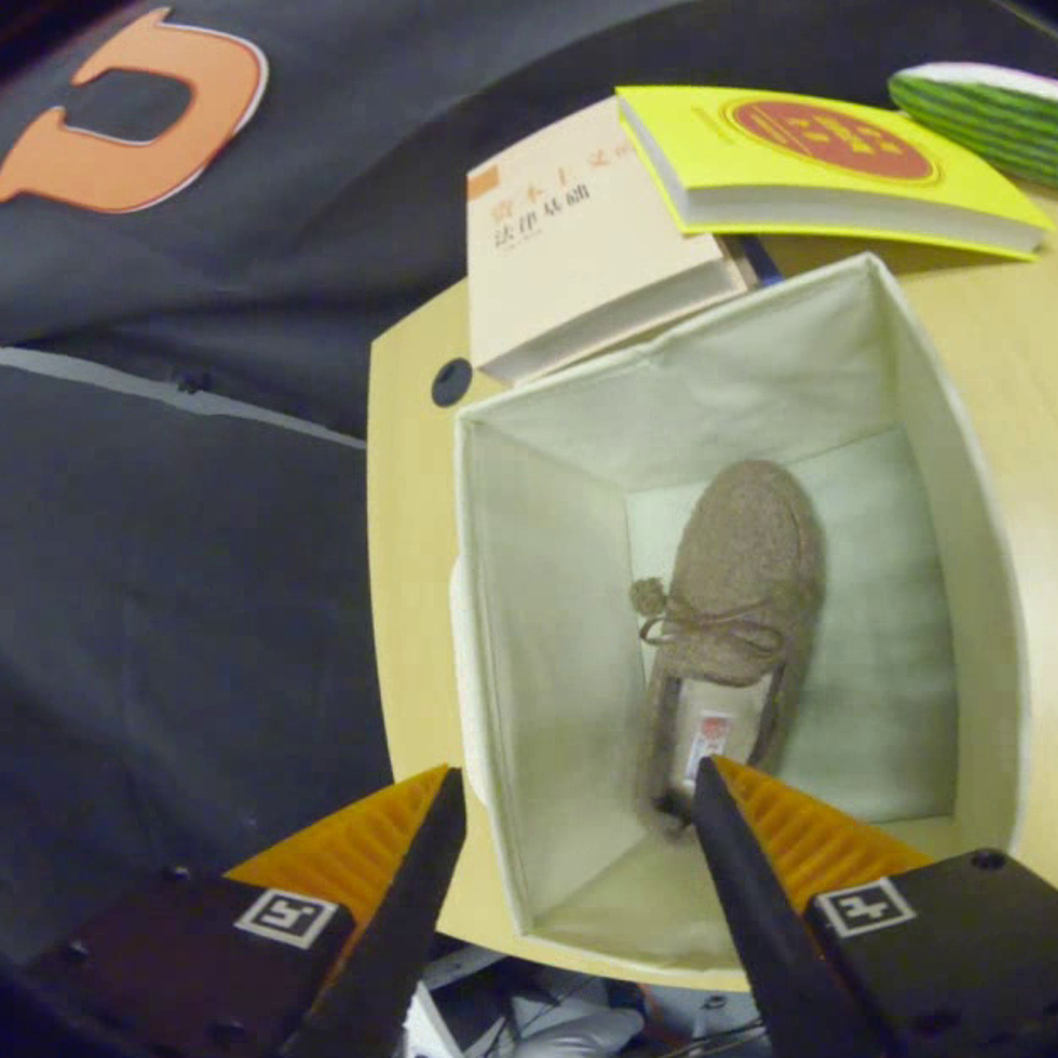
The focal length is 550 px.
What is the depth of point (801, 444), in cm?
29.0
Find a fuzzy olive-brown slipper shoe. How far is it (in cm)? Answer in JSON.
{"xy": [732, 620], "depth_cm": 28.3}
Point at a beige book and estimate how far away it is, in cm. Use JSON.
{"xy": [589, 273], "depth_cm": 28.1}
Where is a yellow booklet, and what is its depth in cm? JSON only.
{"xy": [845, 180], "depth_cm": 19.6}
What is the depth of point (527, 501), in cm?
27.1
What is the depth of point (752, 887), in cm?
8.5
